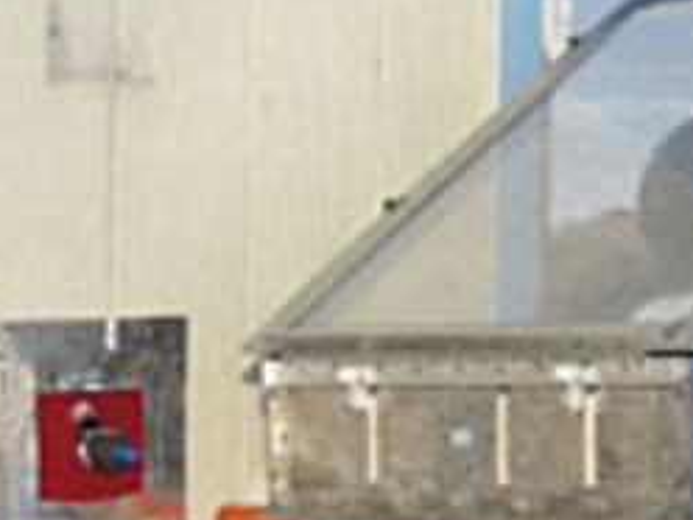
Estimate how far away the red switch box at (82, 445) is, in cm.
338.1
